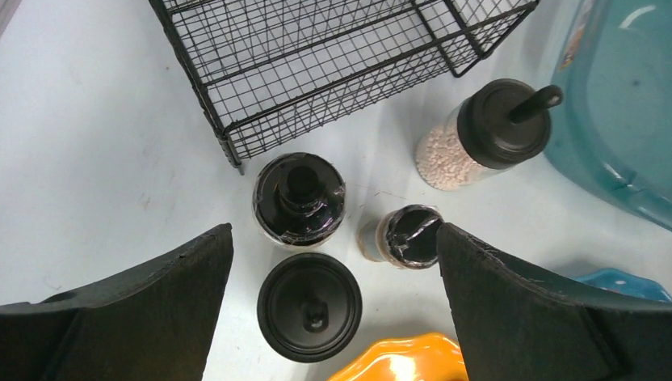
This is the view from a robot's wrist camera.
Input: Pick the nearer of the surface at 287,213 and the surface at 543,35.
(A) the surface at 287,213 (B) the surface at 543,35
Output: A
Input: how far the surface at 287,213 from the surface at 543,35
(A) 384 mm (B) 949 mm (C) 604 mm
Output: A
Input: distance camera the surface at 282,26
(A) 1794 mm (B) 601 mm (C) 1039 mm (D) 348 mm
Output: D
